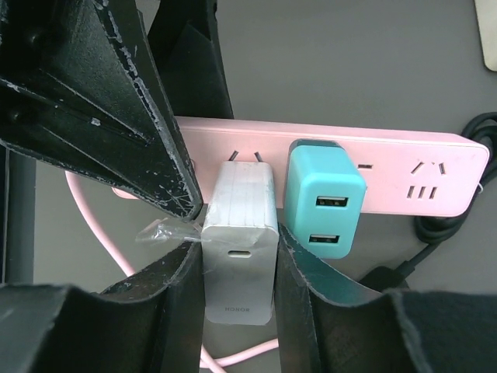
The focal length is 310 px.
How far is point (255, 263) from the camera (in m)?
0.117
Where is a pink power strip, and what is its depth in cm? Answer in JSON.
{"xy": [388, 174], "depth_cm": 16.1}
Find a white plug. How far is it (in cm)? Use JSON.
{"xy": [238, 202], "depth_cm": 12.5}
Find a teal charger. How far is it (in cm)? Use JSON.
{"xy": [322, 202], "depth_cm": 12.2}
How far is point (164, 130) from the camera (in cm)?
10.9
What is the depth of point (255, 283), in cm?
12.1
